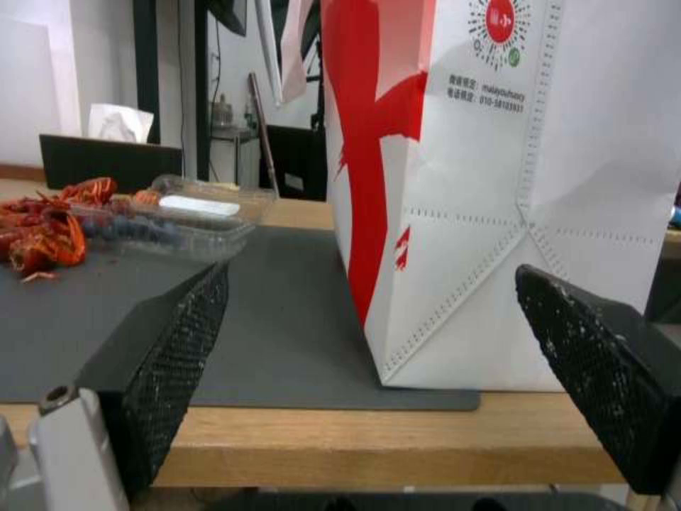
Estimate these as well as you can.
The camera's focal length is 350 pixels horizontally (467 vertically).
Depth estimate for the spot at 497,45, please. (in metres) Roughly 0.205 metres.
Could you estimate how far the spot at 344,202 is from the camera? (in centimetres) Roughly 30.0 centimetres.
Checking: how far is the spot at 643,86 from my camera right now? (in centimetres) Roughly 21.4 centimetres.
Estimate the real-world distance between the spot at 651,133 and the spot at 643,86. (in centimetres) Roughly 2.4 centimetres.
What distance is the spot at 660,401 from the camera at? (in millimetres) Roughly 68 millimetres.
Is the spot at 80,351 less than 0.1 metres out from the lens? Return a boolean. False
